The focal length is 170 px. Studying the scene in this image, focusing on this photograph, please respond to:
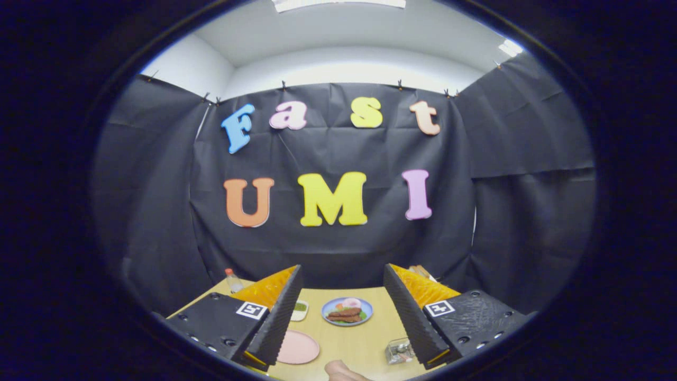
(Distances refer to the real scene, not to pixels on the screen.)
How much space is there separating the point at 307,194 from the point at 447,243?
0.88m

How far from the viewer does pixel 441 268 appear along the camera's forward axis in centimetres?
83.7

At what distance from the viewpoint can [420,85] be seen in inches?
35.71

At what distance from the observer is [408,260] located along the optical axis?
0.88 metres

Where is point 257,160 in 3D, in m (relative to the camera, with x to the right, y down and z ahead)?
(-0.486, -0.217, 0.859)

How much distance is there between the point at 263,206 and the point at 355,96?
943 mm

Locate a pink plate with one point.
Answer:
(298, 348)

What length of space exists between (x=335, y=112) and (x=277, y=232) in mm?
845

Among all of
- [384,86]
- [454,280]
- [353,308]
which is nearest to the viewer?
[353,308]

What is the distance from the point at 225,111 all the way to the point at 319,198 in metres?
1.00

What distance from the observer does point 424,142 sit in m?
0.91

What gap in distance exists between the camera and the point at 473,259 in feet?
2.45

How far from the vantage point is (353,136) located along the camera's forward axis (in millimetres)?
904

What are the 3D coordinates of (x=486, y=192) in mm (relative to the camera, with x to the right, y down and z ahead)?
(832, -12, 724)

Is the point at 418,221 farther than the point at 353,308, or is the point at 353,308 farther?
the point at 418,221

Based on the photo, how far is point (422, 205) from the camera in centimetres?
87.9

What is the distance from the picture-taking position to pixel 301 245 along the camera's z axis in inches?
33.56
